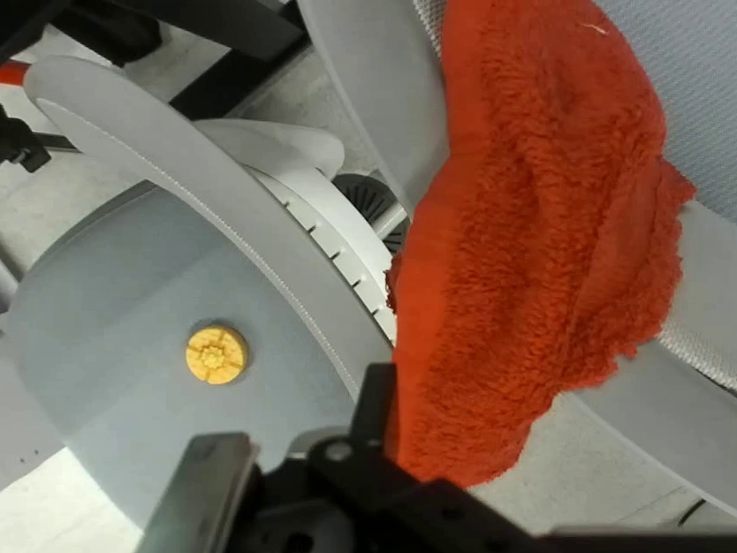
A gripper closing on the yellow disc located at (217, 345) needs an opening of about 7.4 cm.
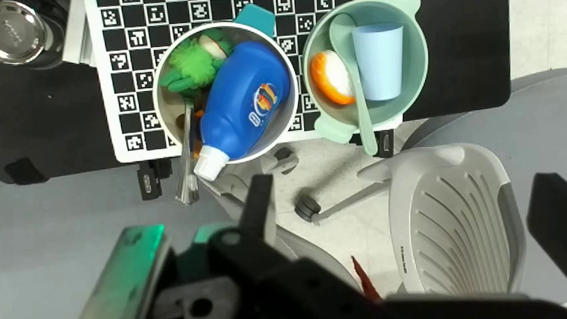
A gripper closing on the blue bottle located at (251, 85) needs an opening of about 6.6 cm.
